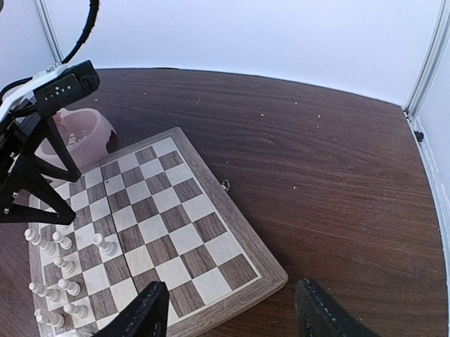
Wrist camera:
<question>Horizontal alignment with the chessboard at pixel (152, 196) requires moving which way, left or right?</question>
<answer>left</answer>
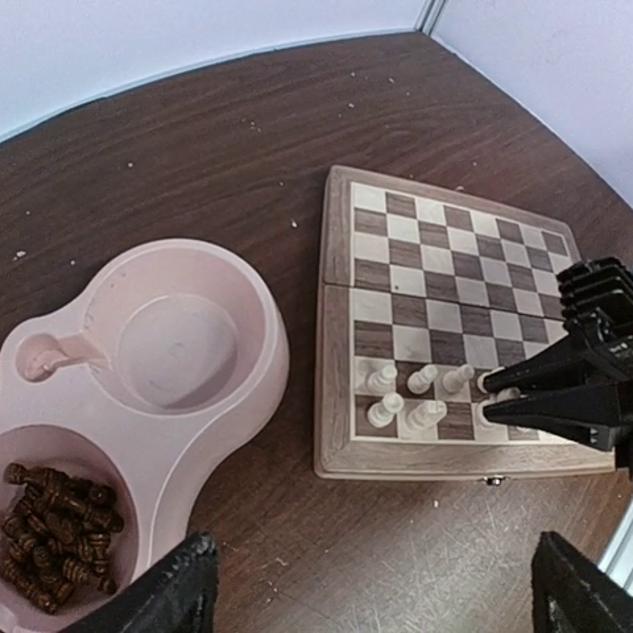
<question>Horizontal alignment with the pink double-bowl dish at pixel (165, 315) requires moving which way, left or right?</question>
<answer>left</answer>
